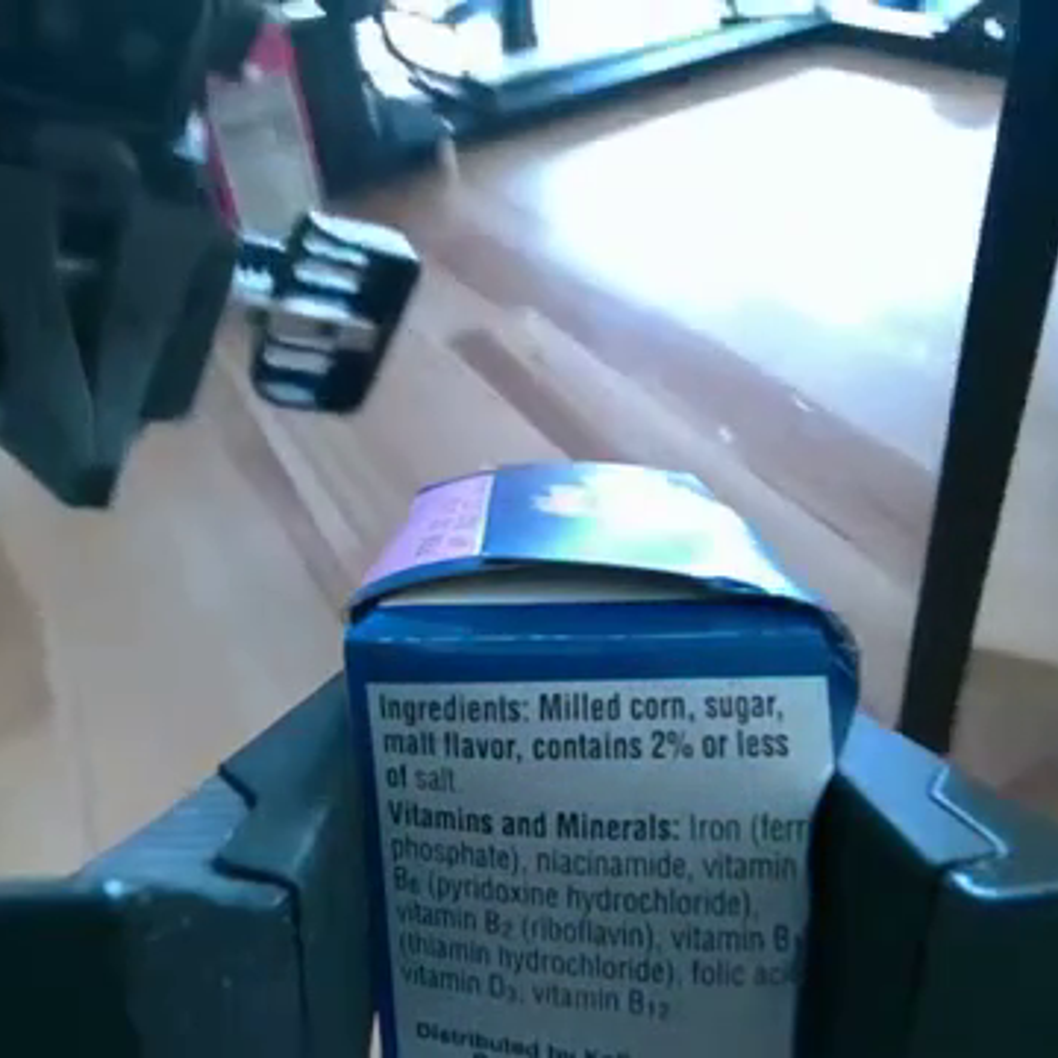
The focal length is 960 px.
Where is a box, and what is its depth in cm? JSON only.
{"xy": [603, 671], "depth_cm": 7.3}
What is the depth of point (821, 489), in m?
0.297
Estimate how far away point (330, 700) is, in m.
0.088
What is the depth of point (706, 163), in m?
0.518
